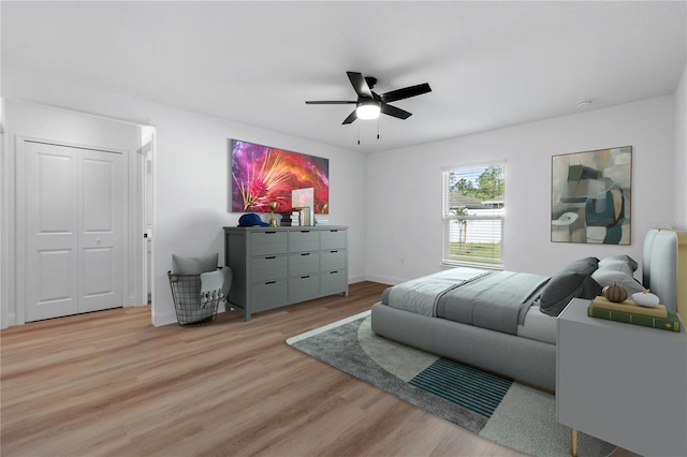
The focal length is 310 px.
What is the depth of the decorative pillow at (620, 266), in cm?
253.1
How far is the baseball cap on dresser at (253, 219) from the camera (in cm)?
392.2
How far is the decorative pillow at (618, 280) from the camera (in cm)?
197.7
